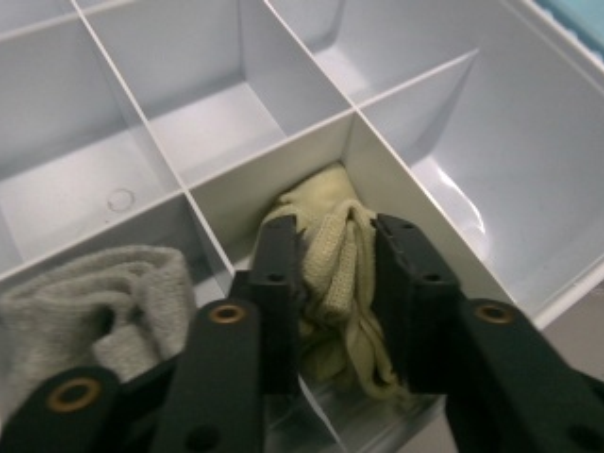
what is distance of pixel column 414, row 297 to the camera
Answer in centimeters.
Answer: 7.3 cm
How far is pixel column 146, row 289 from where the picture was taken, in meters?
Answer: 0.082 m
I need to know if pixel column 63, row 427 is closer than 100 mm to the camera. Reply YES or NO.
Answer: YES
